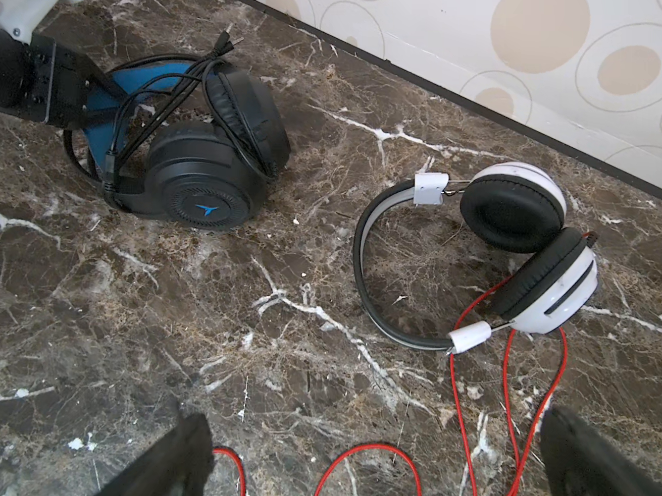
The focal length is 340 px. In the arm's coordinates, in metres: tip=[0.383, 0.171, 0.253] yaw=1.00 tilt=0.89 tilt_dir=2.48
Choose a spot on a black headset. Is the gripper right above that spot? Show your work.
Black headset: at (203, 181)
Going straight down, the gripper lands at: (345, 404)
Offset right in the picture ≈ -0.125 m
Offset up in the picture ≈ 0.160 m
Picture right, in the arm's axes = (cos(yaw), sin(yaw)) = (cos(1.00), sin(1.00)) = (0.540, 0.841)
Picture up, in the arm's axes = (-sin(yaw), cos(yaw)) = (-0.841, 0.540)
Move = offset right · picture right + offset up · picture up = -0.125 · (0.540, 0.841) + 0.160 · (-0.841, 0.540) = (-0.202, -0.019) m
Target = tip + move = (0.383, 0.171) + (-0.202, -0.019) = (0.181, 0.152) m
Length of the move = √((-0.202)² + (-0.019)²) = 0.203 m
Lined up (within 0.02 m)? 0.203 ≥ 0.02, so no
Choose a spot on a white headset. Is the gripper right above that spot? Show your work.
White headset: at (550, 285)
Going straight down, the gripper lands at: (345, 404)
Offset right in the picture ≈ 0.164 m
Offset up in the picture ≈ 0.083 m
Picture right, in the arm's axes = (cos(yaw), sin(yaw)) = (cos(1.00), sin(1.00)) = (0.540, 0.841)
Picture up, in the arm's axes = (-sin(yaw), cos(yaw)) = (-0.841, 0.540)
Move = offset right · picture right + offset up · picture up = 0.164 · (0.540, 0.841) + 0.083 · (-0.841, 0.540) = (0.019, 0.183) m
Target = tip + move = (0.383, 0.171) + (0.019, 0.183) = (0.402, 0.354) m
Length of the move = √(0.019² + 0.183²) = 0.184 m
Lined up (within 0.02 m)? 0.184 ≥ 0.02, so no
